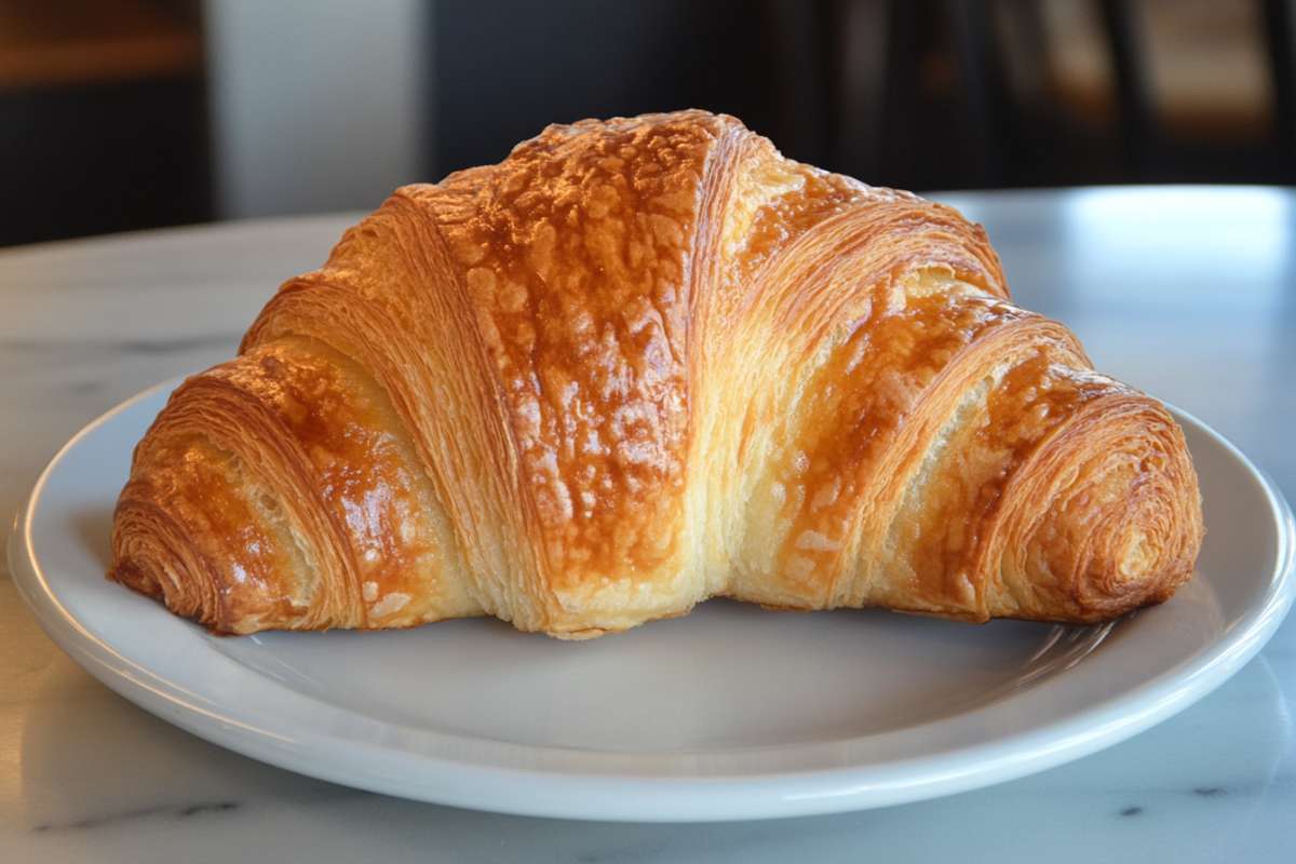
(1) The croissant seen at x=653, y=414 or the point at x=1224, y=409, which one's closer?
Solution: The croissant seen at x=653, y=414.
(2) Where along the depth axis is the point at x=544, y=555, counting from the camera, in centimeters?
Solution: Roughly 33.2 centimetres.
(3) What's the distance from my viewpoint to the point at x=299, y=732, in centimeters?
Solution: Roughly 29.3 centimetres.
